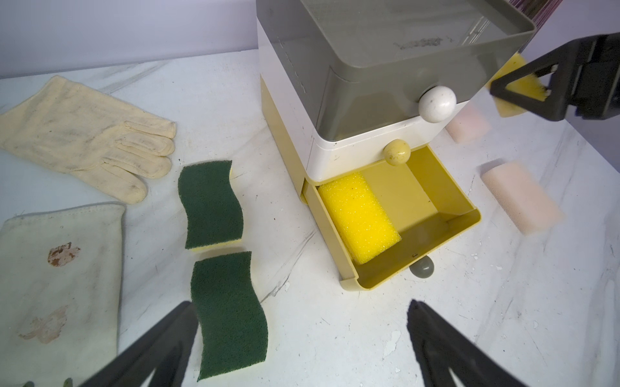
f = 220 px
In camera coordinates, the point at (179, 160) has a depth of 336 millimetres.
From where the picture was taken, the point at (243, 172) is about 341 millimetres away.
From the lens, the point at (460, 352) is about 67 millimetres away.
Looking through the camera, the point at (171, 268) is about 273 millimetres away.
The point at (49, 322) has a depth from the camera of 229 millimetres.
